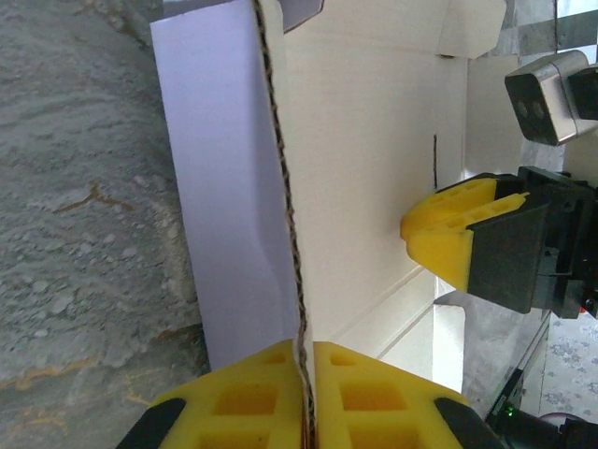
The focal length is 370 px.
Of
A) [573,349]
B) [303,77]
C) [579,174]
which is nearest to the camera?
[303,77]

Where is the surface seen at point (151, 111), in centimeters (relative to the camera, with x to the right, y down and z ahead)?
(-4.7, -3.5, 11.4)

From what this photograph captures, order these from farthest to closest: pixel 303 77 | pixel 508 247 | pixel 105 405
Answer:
pixel 508 247
pixel 303 77
pixel 105 405

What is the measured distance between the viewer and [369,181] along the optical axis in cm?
20.2

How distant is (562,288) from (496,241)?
4.5 cm

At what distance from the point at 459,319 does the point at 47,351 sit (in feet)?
0.941

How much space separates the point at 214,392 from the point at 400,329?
8.21 inches

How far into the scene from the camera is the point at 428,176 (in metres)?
0.253

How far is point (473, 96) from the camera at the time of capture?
10.96 inches

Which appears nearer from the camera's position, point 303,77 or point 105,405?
point 105,405

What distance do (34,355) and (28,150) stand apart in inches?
2.20

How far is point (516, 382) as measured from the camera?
0.535 meters

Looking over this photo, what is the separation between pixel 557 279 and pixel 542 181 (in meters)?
0.054

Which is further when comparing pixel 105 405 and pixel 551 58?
pixel 551 58

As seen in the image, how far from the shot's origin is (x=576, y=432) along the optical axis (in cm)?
43.2

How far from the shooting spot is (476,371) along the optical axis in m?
0.400

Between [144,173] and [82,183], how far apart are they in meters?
0.018

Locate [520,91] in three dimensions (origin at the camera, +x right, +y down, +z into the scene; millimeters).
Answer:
(121, -74, 201)

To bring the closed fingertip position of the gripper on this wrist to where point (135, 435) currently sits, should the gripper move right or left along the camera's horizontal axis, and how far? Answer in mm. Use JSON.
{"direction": "left", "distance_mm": 26}

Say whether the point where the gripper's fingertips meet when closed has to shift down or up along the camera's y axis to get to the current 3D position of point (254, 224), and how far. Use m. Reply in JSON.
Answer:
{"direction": "up", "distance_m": 0.035}

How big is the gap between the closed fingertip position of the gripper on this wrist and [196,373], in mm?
66

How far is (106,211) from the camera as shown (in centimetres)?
10.8

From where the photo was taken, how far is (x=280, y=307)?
0.338 feet

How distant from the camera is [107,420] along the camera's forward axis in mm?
117

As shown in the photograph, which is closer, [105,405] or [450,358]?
[105,405]

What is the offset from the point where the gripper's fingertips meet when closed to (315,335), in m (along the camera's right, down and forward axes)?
(0.005, 0.021, 0.093)

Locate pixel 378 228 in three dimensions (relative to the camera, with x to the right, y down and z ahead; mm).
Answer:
(44, 2, 215)
